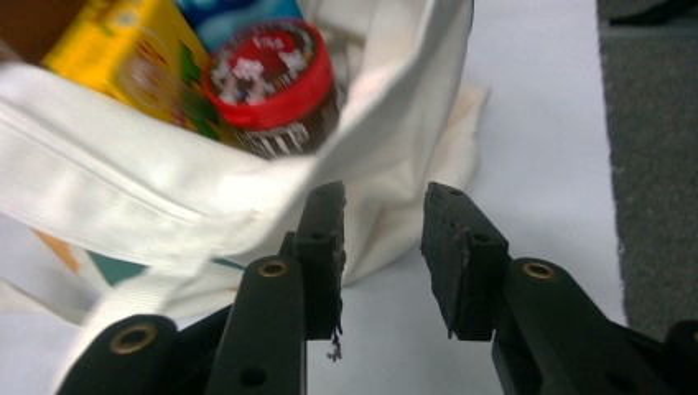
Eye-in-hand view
The spot at pixel (529, 295) has a depth from the camera of 6 cm.
Between the spot at pixel (339, 27) and the spot at pixel (249, 53), the object deeper in the scene is the spot at pixel (339, 27).
Of the spot at pixel (629, 25) and the spot at pixel (535, 45), the shallower in depth is the spot at pixel (535, 45).
From the viewpoint of this photo, the spot at pixel (529, 290) is 6 cm away.
